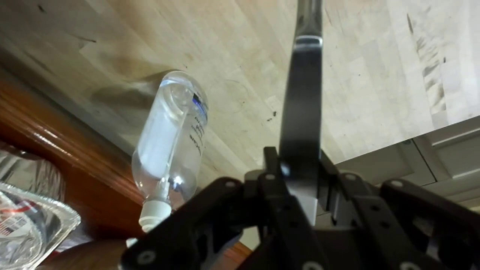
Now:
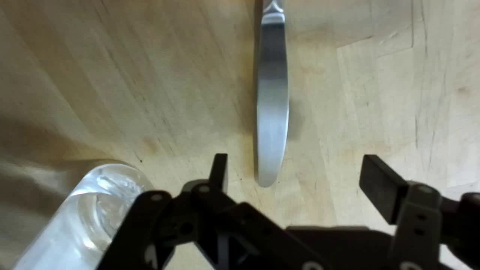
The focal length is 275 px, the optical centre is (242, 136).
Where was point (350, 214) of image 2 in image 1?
hidden
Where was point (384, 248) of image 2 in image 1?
on the gripper
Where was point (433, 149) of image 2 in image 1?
[342, 24]
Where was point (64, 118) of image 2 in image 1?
[145, 51]
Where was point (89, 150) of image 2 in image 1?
[160, 67]
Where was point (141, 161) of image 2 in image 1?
[187, 67]
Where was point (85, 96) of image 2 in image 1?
[152, 37]
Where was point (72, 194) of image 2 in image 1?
[160, 86]
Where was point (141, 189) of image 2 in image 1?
[190, 82]
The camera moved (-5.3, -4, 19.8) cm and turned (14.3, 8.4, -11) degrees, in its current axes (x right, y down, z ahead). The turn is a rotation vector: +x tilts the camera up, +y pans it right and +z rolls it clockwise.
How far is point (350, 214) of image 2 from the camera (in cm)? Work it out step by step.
Same point in image 1: hidden, so can't triangulate
Depth by eye ≈ 24.8 cm
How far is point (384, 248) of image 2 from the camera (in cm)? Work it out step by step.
Same point in image 1: it moves with the camera, so can't triangulate
Depth by eye ≈ 8.6 cm
